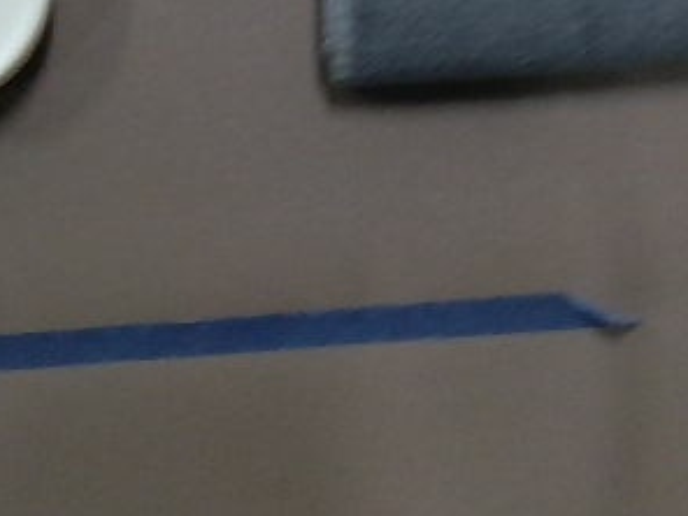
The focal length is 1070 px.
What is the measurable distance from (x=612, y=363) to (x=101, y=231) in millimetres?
140

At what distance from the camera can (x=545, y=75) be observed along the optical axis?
28.6 cm

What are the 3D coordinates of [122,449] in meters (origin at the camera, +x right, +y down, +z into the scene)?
(-0.059, 0.051, 0.285)

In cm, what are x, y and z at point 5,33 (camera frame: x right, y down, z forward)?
(-9.1, -6.1, 28.3)

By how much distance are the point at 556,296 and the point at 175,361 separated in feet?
0.335

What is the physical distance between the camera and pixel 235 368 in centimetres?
28.6

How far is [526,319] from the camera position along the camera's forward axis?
0.943 ft

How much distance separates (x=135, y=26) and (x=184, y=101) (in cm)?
2.5

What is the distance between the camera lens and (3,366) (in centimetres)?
28.6

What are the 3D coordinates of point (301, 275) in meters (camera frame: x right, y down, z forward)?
(-0.012, 0.005, 0.288)

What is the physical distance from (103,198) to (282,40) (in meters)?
0.065

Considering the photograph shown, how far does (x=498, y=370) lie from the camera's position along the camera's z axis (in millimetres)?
287

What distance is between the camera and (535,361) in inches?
11.30

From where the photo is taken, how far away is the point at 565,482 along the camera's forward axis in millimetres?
286

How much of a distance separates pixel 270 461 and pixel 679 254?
4.72 inches

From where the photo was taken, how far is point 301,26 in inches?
11.38

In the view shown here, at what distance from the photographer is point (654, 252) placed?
28.8 centimetres

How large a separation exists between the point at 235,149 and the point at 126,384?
70 mm
